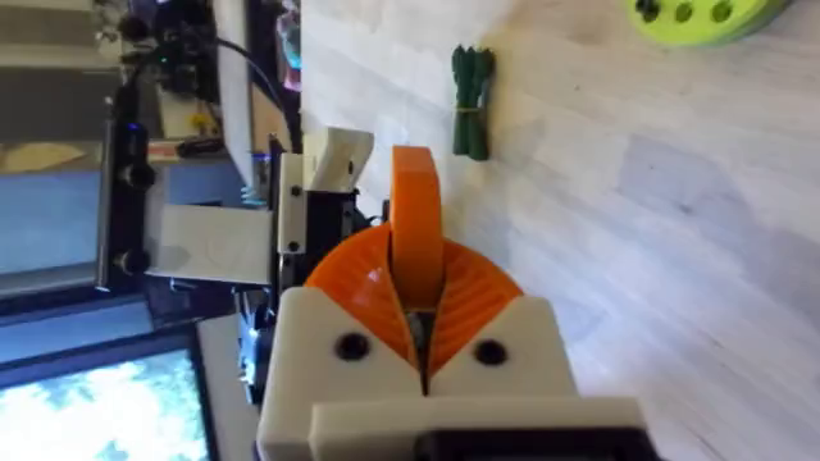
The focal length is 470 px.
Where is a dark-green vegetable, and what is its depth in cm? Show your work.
Location: (470, 101)
Edge pixels: (473, 48), (473, 159)
Apparent size = 159 - 48 = 111 px
Real size: about 9.5 cm
Distance = focal length * real size / apparent size = 470 * 9.5 / 111 = 40.2 cm
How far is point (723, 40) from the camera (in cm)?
22.7
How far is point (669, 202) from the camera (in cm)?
27.5
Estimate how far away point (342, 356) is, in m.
0.14
